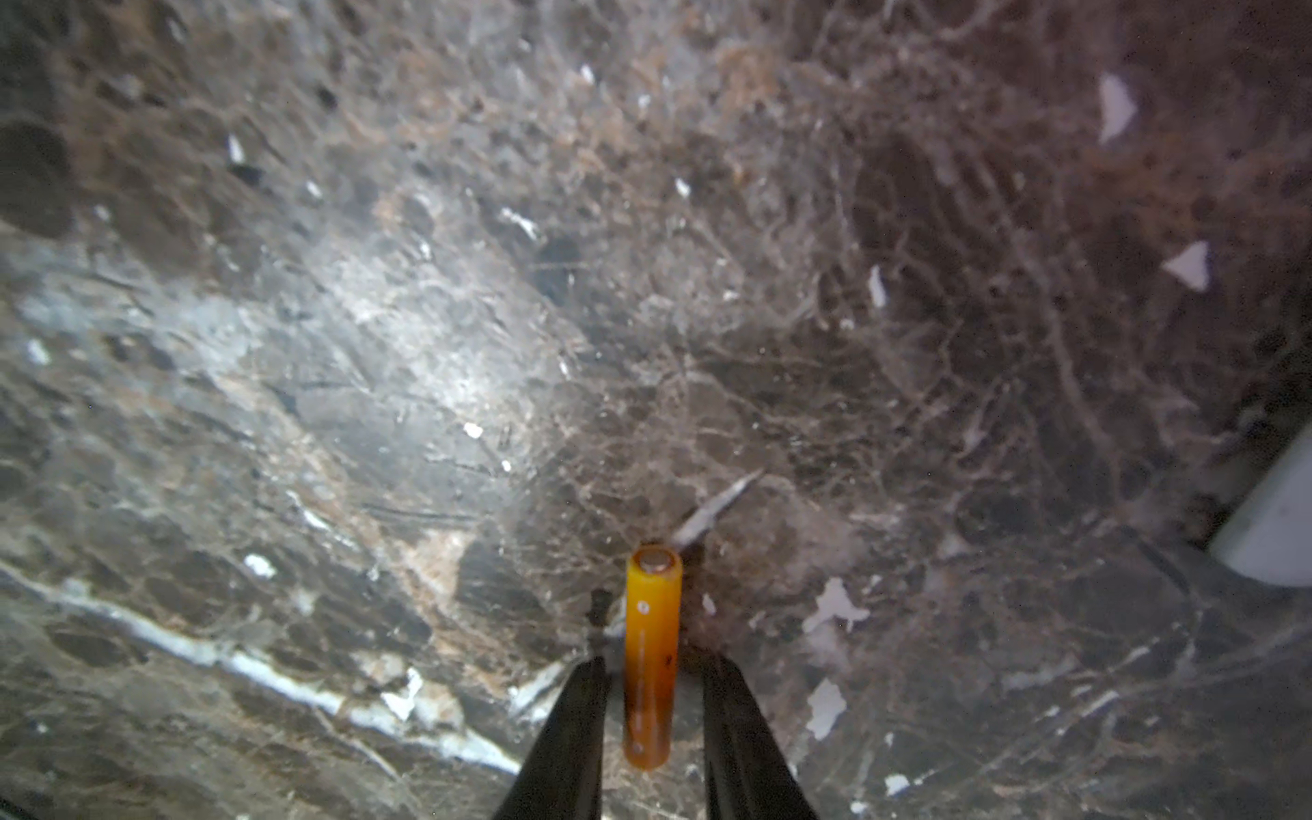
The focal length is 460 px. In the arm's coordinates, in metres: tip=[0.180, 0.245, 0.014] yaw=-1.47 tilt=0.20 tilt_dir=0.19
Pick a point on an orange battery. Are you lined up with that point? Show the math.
Orange battery: pixel (653, 565)
Where the gripper would land: (645, 687)
Offset right in the image: about 0.002 m
Offset up in the image: about 0.028 m
Image right, in the arm's axes = (cos(yaw), sin(yaw)) = (cos(-1.47), sin(-1.47)) = (0.101, -0.995)
Image up, in the arm's axes = (-sin(yaw), cos(yaw)) = (0.995, 0.101)
Move = offset right * image right + offset up * image up = 0.002 * (0.101, -0.995) + 0.028 * (0.995, 0.101) = (0.028, 0.001) m
Target = tip + move = (0.180, 0.245) + (0.028, 0.001) = (0.208, 0.246) m
Distance to move = sqrt(0.028^2 + 0.001^2) = 0.028 m
Lined up (within 0.02 m)? 0.028 >= 0.02, so no
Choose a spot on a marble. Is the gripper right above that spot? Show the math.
Marble: pixel (689, 246)
Where the gripper would land: (645, 687)
Offset right in the image: about 0.008 m
Offset up in the image: about 0.080 m
Image right, in the arm's axes = (cos(yaw), sin(yaw)) = (cos(-1.47), sin(-1.47)) = (0.101, -0.995)
Image up, in the arm's axes = (-sin(yaw), cos(yaw)) = (0.995, 0.101)
Move = offset right * image right + offset up * image up = 0.008 * (0.101, -0.995) + 0.080 * (0.995, 0.101) = (0.080, 0.000) m
Target = tip + move = (0.180, 0.245) + (0.080, 0.000) = (0.260, 0.245) m
Distance to move = sqrt(0.080^2 + 0.000^2) = 0.080 m
Lined up (within 0.02 m)? 0.080 >= 0.02, so no
